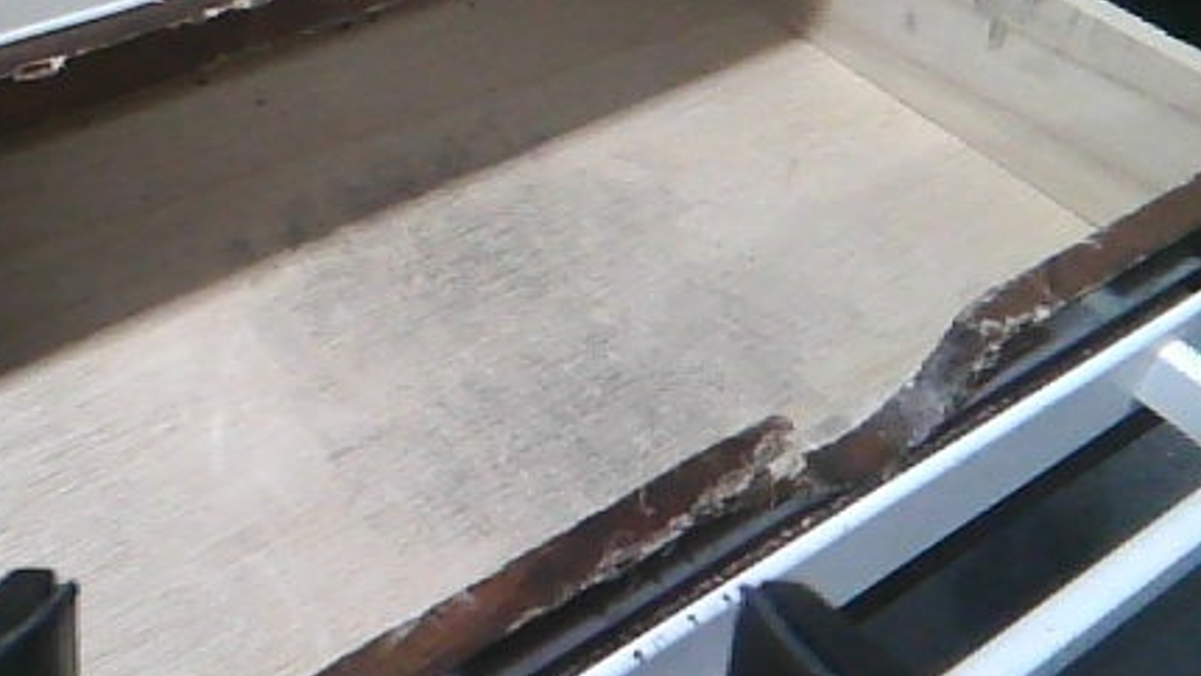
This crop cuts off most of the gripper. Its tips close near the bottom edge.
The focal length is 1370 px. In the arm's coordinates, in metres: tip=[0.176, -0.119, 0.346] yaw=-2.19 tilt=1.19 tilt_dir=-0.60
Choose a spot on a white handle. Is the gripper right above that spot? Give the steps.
White handle: at (1059, 618)
Going straight down, the gripper lands: below the picture
Offset right in the picture ≈ 0.102 m
Offset up in the picture ≈ 0.063 m
Picture right, in the arm's axes = (cos(yaw), sin(yaw)) = (cos(-2.19), sin(-2.19)) = (-0.580, -0.814)
Picture up, in the arm's axes = (-sin(yaw), cos(yaw)) = (0.814, -0.580)
Move = offset right × picture right + offset up × picture up = 0.102 × (-0.580, -0.814) + 0.063 × (0.814, -0.580) = (-0.008, -0.120) m
Target = tip + move = (0.176, -0.119) + (-0.008, -0.120) = (0.168, -0.239) m
Distance to move = √((-0.008)² + (-0.120)²) = 0.120 m
Lined up (within 0.02 m)? 0.120 ≥ 0.02, so no
